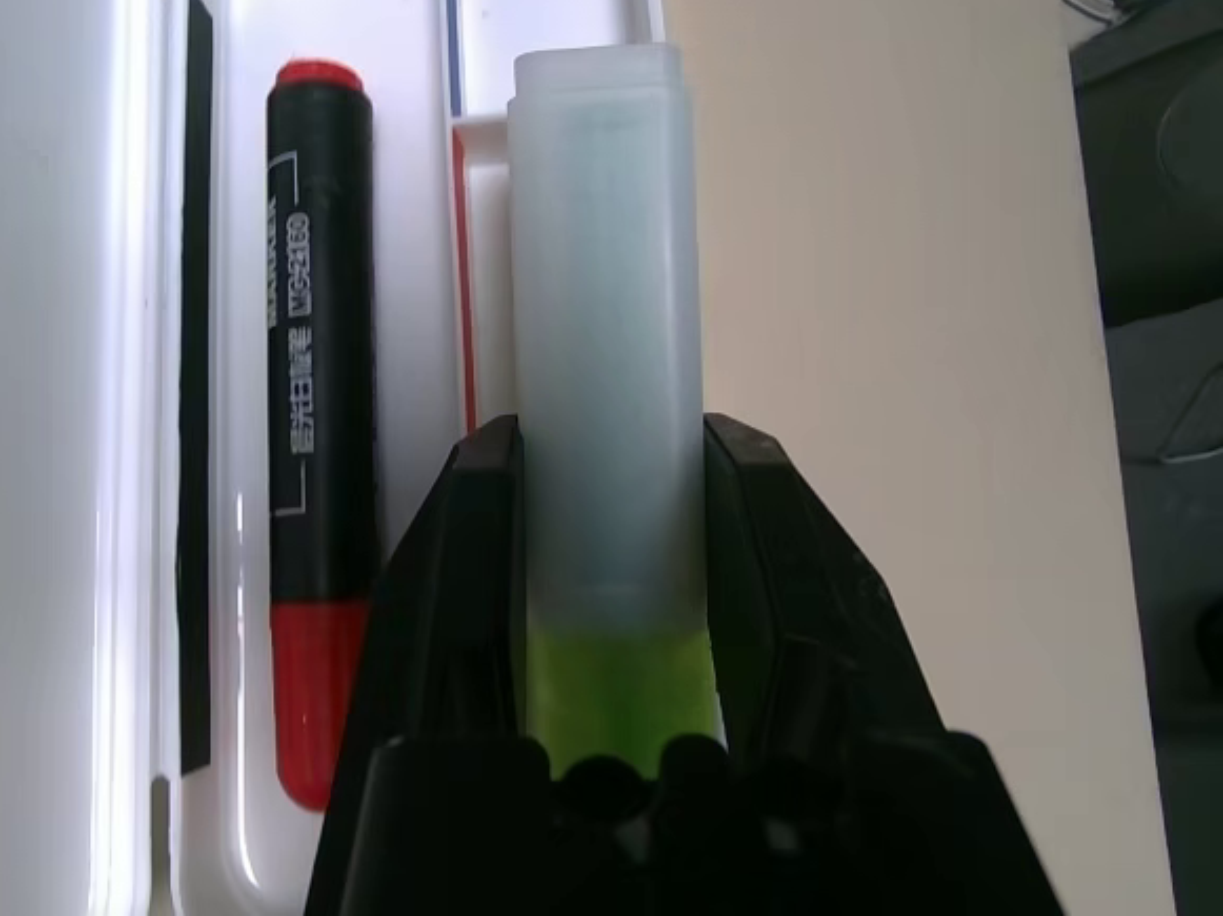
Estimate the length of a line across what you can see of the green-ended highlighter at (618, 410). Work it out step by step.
Real size ≈ 2.4 cm
Edges: (521, 415), (702, 407)
Size in the image = √((702 − 521)² + (415 − 407)²) = 181 px
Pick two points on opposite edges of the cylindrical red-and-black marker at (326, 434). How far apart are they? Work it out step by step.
Real size ≈ 1.6 cm
Edges: (270, 436), (373, 434)
Size in the image = √((373 − 270)² + (436 − 434)²) = 103 px
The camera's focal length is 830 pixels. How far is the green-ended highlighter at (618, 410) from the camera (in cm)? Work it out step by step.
Distance from the camera = focal length × real size ÷ size in the image = 830 × 2.4 ÷ 181 = 11.0 cm
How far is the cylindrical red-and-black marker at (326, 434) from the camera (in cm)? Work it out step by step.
Distance from the camera = focal length × real size ÷ size in the image = 830 × 1.6 ÷ 103 = 12.9 cm
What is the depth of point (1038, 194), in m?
0.15
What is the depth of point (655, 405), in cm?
10.8
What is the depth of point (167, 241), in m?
0.14
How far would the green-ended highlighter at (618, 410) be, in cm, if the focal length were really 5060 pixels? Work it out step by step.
Distance from the camera = focal length × real size ÷ size in the image = 5060 × 2.4 ÷ 181 = 67.1 cm
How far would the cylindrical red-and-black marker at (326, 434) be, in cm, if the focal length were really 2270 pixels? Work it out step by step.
Distance from the camera = focal length × real size ÷ size in the image = 2270 × 1.6 ÷ 103 = 35.3 cm
